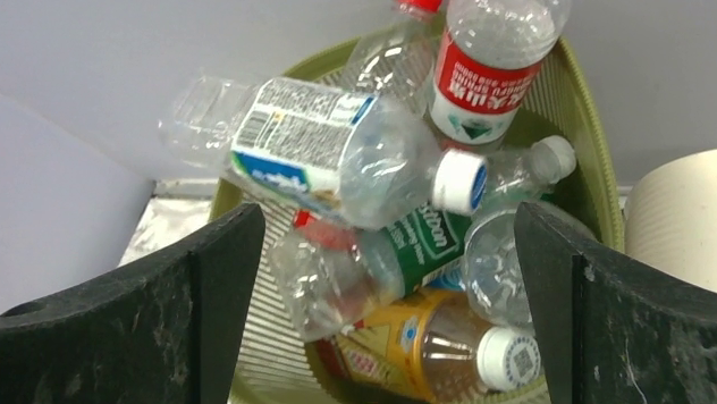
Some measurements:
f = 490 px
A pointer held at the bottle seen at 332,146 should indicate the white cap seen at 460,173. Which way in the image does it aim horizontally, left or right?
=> right
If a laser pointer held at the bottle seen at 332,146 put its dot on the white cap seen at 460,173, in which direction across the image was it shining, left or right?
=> right
